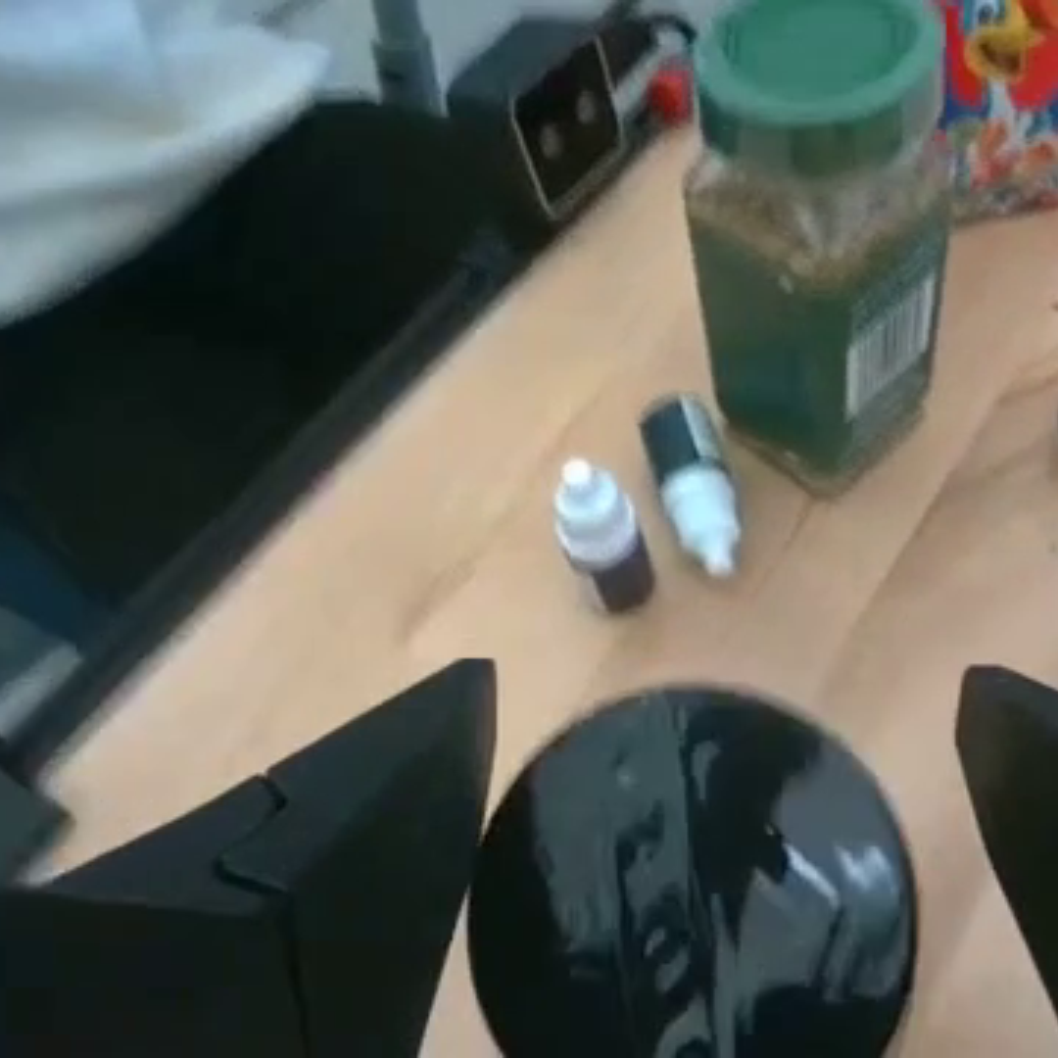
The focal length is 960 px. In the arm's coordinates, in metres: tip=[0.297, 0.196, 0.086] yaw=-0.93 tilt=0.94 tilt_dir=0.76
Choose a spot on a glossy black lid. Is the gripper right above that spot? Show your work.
Glossy black lid: pixel (695, 865)
Where the gripper would land: (787, 892)
Error right in the image: about -0.006 m
Error up in the image: about -0.021 m (measured in the arm's xy plane; from this camera angle, the point appears above the landing spot)
Image right, in the arm's axes = (cos(yaw), sin(yaw)) = (cos(-0.93), sin(-0.93)) = (0.598, -0.802)
Image up, in the arm's axes = (-sin(yaw), cos(yaw)) = (0.802, 0.598)
Move = error right * image right + error up * image up = -0.006 * (0.598, -0.802) + (-0.021) * (0.802, 0.598) = (-0.020, -0.008) m
Target = tip + move = (0.297, 0.196) + (-0.020, -0.008) = (0.277, 0.188) m
Length of the move = sqrt((-0.020)^2 + (-0.008)^2) = 0.022 m
Lined up (within 0.02 m)? 0.022 >= 0.02, so no
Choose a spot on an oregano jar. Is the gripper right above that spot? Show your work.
Oregano jar: pixel (818, 239)
Where the gripper would land: (787, 892)
Error right in the image: about 0.016 m
Error up in the image: about 0.098 m
Image right, in the arm's axes = (cos(yaw), sin(yaw)) = (cos(-0.93), sin(-0.93)) = (0.598, -0.802)
Image up, in the arm's axes = (-sin(yaw), cos(yaw)) = (0.802, 0.598)
Move = error right * image right + error up * image up = 0.016 * (0.598, -0.802) + 0.098 * (0.802, 0.598) = (0.088, 0.046) m
Target = tip + move = (0.297, 0.196) + (0.088, 0.046) = (0.385, 0.242) m
Length of the move = sqrt(0.088^2 + 0.046^2) = 0.099 m
Lined up (within 0.02 m)? 0.099 >= 0.02, so no
